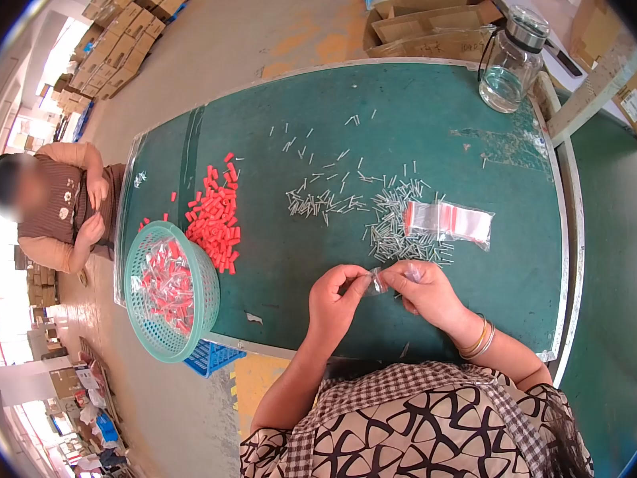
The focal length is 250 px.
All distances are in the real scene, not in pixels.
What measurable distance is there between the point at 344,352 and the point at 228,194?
36.3 cm

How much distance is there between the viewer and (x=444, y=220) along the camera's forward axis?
0.326m

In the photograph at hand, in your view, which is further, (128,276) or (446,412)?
(128,276)

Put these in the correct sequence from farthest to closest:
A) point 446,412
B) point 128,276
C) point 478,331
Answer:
point 128,276, point 478,331, point 446,412

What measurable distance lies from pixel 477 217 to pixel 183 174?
2.027ft

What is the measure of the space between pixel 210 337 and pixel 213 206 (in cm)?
26.6

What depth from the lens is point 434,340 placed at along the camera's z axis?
1.077 feet

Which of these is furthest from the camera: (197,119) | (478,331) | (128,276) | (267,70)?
(267,70)

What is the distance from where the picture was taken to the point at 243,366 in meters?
1.292

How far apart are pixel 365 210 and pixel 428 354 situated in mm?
251

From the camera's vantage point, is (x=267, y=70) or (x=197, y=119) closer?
(x=197, y=119)

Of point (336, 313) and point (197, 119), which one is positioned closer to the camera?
point (336, 313)

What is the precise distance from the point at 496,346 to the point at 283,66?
6.183ft

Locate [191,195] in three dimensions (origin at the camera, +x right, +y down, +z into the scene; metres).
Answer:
(-0.290, -0.102, 0.501)

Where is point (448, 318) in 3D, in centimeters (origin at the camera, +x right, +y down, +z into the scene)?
(15.6, 9.4, 25.4)

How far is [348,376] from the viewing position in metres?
0.333

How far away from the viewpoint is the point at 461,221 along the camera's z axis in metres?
0.319

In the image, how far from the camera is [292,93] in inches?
17.76

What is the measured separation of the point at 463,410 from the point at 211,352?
1100mm

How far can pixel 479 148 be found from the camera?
329mm

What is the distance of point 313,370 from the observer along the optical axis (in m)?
0.296

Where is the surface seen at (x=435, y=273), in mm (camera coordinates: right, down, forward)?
(144, 41, 276)

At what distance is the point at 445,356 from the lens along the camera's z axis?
0.315 meters
